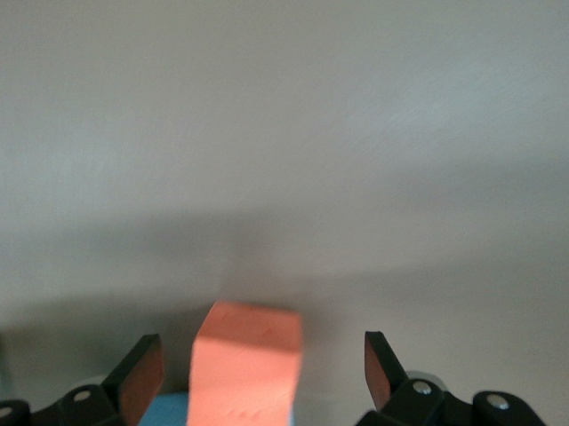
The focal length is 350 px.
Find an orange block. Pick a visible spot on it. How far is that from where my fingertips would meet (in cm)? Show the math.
Where the fingertips would meet: pixel (263, 339), depth ≈ 16.4 cm
Orange block: pixel (247, 345), depth ≈ 19.5 cm
Ahead = object depth - fingertip depth = 19.5 - 16.4 = 3.1 cm
Right of the fingertips ≈ -1.1 cm
Down from the fingertips ≈ 1.5 cm
Distance = √(ahead² + right² + down²) = √(3.1² + (-1.1)² + 1.5²) = 3.6 cm
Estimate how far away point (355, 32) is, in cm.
23.0
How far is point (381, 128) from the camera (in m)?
0.24
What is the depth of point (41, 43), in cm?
23.5
